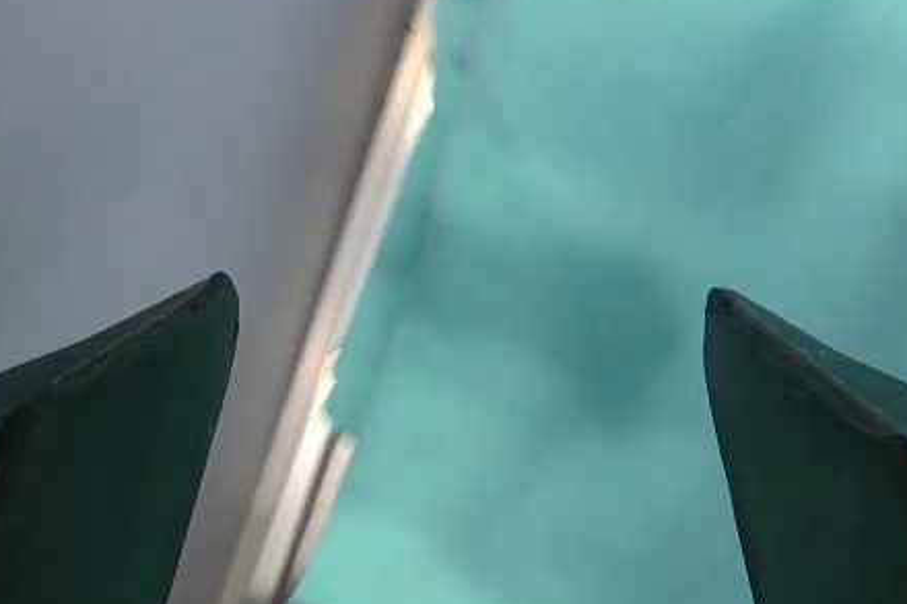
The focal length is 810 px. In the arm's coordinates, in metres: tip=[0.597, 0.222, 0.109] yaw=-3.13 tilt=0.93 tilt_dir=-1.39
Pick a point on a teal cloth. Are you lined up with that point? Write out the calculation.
Teal cloth: at (866, 114)
Spot straight below the gripper: (536, 280)
Offset right in the picture ≈ 0.083 m
Offset up in the picture ≈ 0.043 m
Picture right, in the arm's axes = (cos(yaw), sin(yaw)) = (cos(-3.13), sin(-3.13)) = (-1.000, -0.012)
Picture up, in the arm's axes = (-sin(yaw), cos(yaw)) = (0.012, -1.000)
Move = offset right × picture right + offset up × picture up = 0.083 × (-1.000, -0.012) + 0.043 × (0.012, -1.000) = (-0.082, -0.044) m
Target = tip + move = (0.597, 0.222) + (-0.082, -0.044) = (0.515, 0.178) m
Distance to move = √((-0.082)² + (-0.044)²) = 0.093 m
Lined up (within 0.02 m)? 0.093 ≥ 0.02, so no
